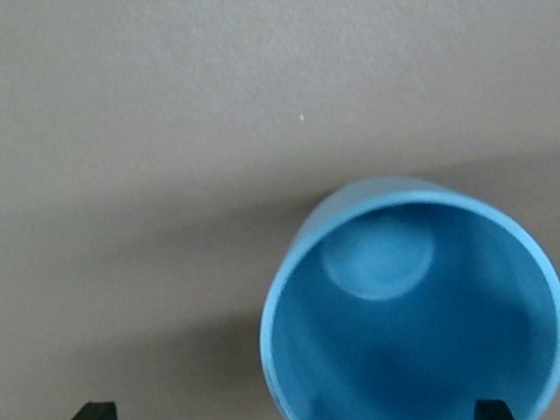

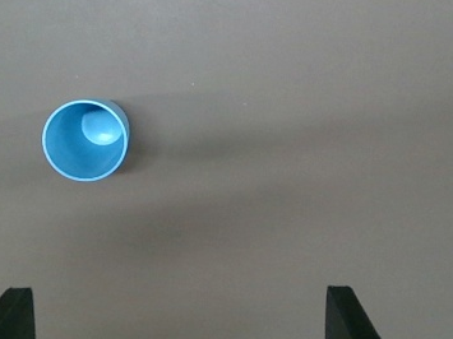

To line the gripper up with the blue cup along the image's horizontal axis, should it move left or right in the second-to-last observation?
right
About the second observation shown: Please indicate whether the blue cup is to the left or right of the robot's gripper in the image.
left
